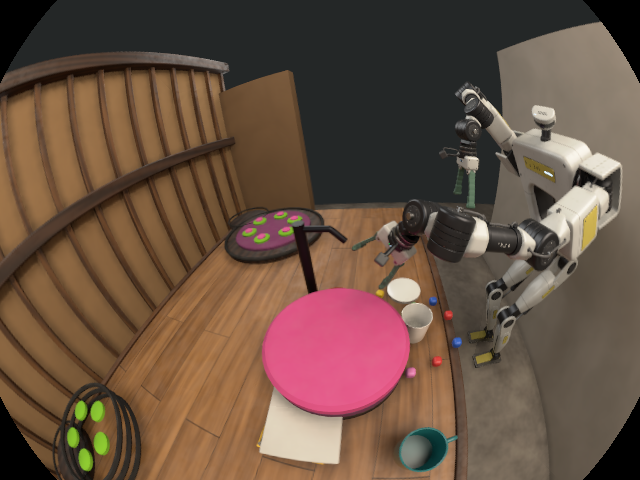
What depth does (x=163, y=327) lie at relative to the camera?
2.283 ft

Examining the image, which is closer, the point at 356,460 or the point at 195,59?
the point at 356,460

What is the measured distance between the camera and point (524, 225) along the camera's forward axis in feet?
1.130

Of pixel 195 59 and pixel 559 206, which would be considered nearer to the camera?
pixel 559 206

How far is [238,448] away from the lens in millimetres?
326

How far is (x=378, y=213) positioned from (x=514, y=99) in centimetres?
155.5

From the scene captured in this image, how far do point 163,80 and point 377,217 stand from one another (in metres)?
1.807

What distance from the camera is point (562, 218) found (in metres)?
0.275

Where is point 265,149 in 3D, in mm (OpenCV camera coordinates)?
(-492, -817, 1780)

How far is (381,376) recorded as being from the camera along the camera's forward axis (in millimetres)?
385

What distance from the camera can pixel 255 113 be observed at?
1.608m

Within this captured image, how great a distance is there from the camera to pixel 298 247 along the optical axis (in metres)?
0.627

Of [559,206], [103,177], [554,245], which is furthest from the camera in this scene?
[103,177]

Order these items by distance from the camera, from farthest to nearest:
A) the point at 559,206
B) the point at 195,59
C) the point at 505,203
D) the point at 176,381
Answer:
the point at 505,203 > the point at 195,59 > the point at 176,381 > the point at 559,206

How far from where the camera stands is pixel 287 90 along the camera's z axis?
1.455 meters

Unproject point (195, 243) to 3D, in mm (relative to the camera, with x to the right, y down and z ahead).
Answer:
(-967, 27, 1477)

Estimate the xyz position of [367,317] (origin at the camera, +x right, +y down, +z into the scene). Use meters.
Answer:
(0.126, 0.205, 0.534)

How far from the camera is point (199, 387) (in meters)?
0.479

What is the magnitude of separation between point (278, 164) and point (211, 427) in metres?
1.891

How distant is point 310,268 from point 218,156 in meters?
1.590

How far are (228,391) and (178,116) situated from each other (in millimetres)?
1691

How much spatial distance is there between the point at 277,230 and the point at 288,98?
1151 millimetres

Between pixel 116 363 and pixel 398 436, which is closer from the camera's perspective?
pixel 398 436
